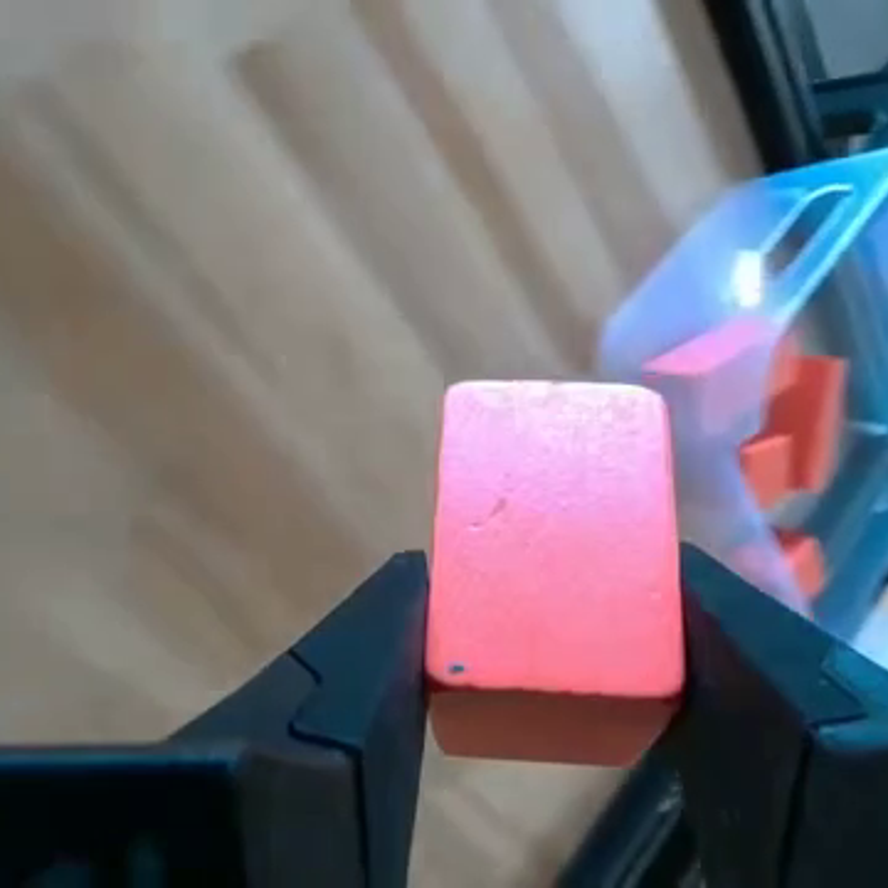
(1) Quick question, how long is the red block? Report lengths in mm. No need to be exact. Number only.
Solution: 47
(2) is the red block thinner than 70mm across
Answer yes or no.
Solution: yes
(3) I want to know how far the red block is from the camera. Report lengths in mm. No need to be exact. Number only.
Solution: 91
